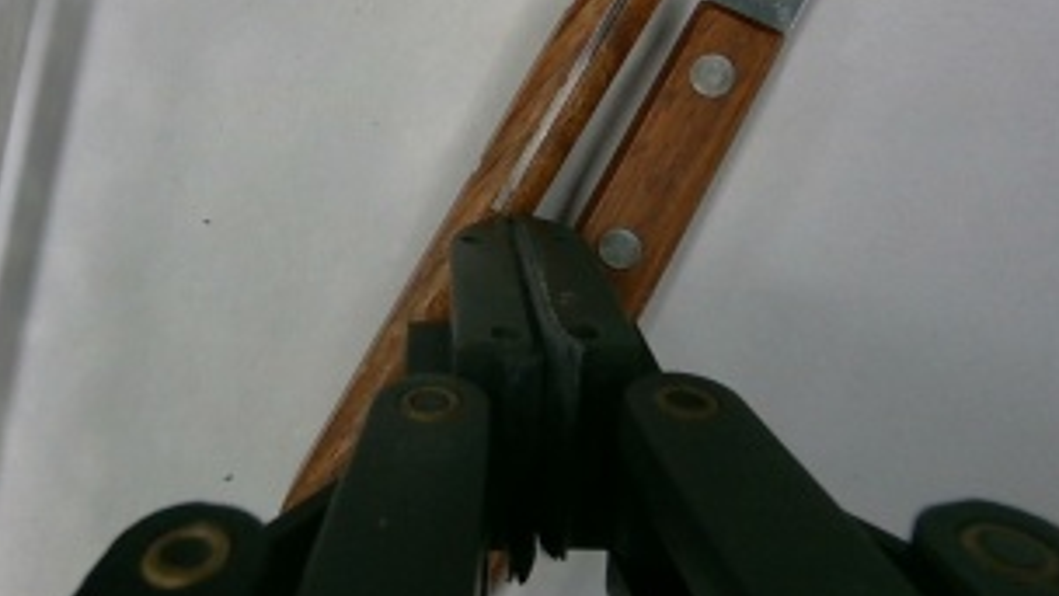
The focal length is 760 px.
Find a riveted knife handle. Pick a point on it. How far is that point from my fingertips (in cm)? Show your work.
Where the fingertips would meet: at (513, 277), depth ≈ 11.4 cm
Riveted knife handle: at (656, 179), depth ≈ 10.7 cm
Forward = object depth − fingertip depth = 10.7 − 11.4 = -0.7 cm
Right of the fingertips ≈ 2.0 cm
Down from the fingertips ≈ -1.4 cm
Straight-line distance = √(forward² + right² + down²) = √((-0.7)² + 2.0² + (-1.4)²) = 2.5 cm
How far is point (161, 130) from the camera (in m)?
0.132
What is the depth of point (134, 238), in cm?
13.3
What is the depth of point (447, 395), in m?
0.070
